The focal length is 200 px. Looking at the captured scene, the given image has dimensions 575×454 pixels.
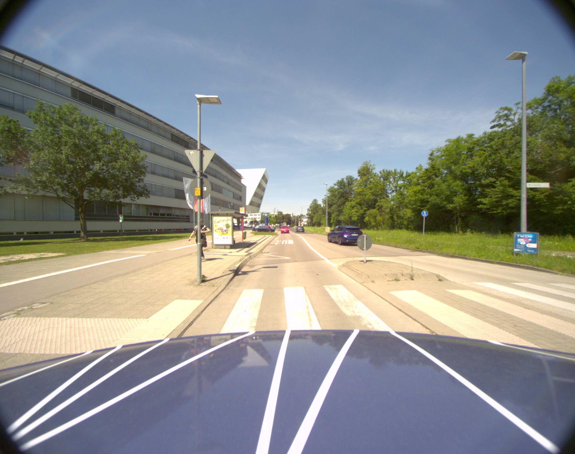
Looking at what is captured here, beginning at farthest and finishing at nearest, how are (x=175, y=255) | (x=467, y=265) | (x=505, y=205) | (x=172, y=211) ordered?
1. (x=172, y=211)
2. (x=505, y=205)
3. (x=175, y=255)
4. (x=467, y=265)

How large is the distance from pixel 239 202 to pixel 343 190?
33.3 metres

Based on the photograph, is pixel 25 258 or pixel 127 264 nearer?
pixel 127 264

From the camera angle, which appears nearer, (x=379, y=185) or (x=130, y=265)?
(x=130, y=265)

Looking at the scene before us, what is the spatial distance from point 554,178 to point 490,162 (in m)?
6.26

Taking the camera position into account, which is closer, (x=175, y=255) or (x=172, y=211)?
(x=175, y=255)

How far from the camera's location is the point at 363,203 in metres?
45.4

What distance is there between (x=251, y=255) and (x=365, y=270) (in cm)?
641

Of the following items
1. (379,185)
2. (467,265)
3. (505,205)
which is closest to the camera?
(467,265)

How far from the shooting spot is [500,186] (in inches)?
615

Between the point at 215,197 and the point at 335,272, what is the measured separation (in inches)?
1767

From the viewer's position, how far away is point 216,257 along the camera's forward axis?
33.3ft

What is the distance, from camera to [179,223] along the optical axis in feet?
121

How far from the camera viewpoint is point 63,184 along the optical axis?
14.3 m

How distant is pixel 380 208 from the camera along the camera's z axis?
42.8 meters

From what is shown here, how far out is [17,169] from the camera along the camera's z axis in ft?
65.3

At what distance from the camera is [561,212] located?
13789 millimetres

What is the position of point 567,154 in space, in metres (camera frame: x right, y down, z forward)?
(16.66, -4.48, 12.05)

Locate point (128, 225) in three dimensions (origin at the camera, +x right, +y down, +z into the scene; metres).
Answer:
(-22.84, -0.53, 28.88)

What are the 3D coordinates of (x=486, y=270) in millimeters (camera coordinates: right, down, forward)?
(7579, 1586, 7722)

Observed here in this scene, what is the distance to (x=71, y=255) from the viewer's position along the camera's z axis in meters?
10.0

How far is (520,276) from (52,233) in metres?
37.4

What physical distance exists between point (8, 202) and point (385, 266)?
33.8m
